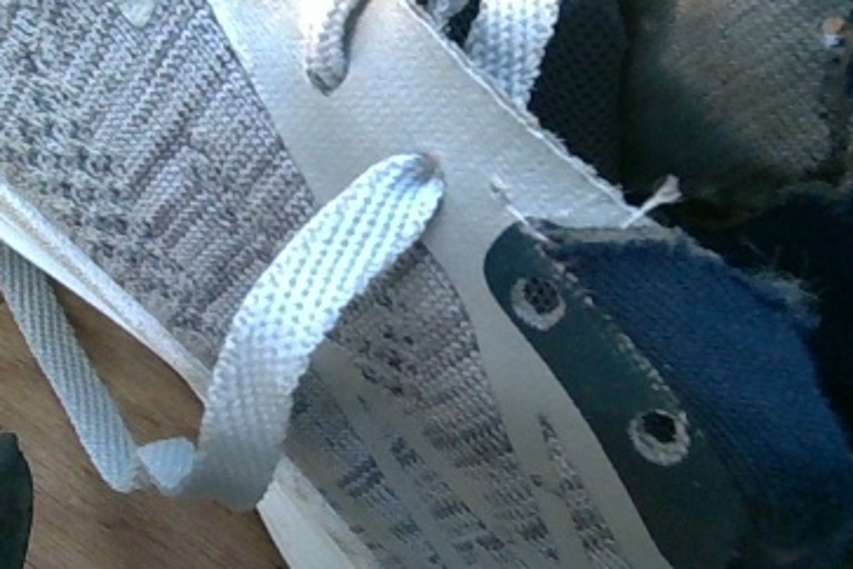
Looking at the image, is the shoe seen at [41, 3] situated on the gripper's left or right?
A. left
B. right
A

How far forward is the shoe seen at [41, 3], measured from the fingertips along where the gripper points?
2.3 cm.

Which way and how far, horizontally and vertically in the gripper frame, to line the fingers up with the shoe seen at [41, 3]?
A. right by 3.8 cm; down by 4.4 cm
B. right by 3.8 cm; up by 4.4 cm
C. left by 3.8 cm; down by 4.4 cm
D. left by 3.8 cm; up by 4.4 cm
D

